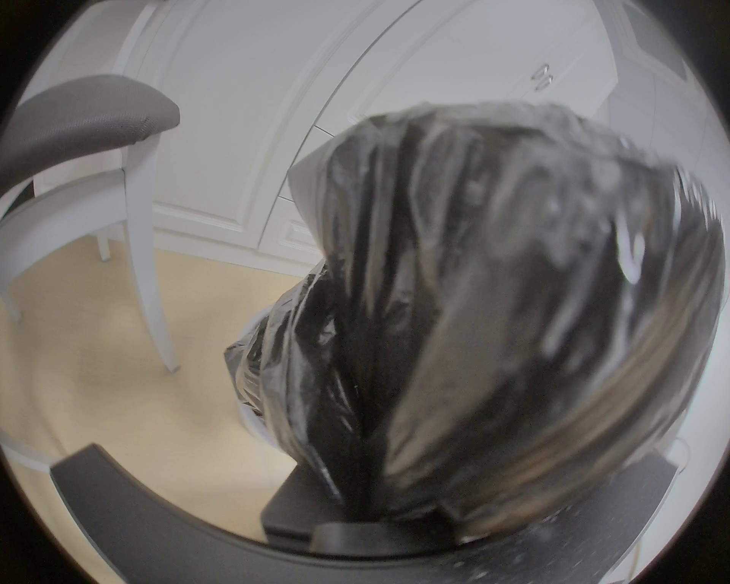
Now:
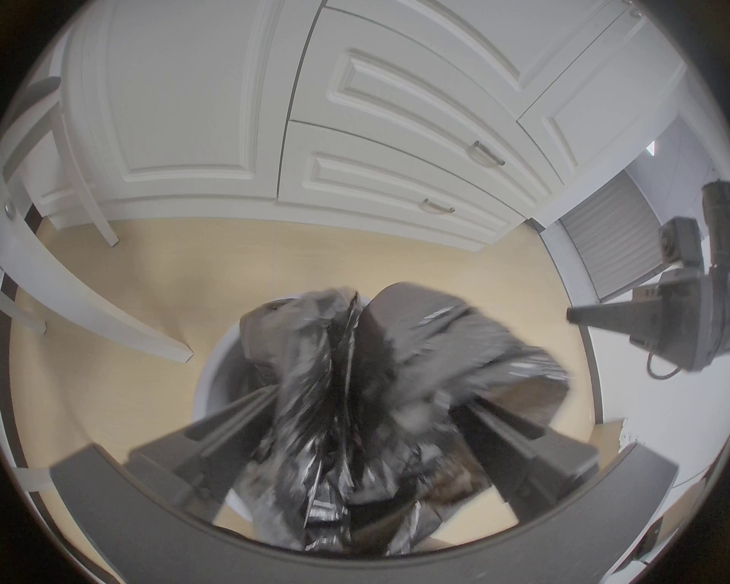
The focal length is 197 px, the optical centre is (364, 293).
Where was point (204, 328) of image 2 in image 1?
[191, 345]
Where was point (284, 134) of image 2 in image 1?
[273, 204]
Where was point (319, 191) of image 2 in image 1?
[289, 248]
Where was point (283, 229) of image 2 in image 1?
[256, 274]
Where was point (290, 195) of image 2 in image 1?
[267, 248]
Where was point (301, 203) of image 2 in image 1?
[274, 255]
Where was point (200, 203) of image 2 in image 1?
[193, 243]
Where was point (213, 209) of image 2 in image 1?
[202, 250]
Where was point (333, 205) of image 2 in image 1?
[298, 259]
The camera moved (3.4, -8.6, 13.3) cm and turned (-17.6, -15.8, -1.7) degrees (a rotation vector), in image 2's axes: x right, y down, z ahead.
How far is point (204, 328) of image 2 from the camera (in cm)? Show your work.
Match in image 1: (191, 345)
Lens distortion: too large to triangulate
Depth ≈ 31.3 cm
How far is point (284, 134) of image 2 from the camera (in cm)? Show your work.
Match in image 1: (273, 204)
Lens distortion: too large to triangulate
Depth ≈ 26.5 cm
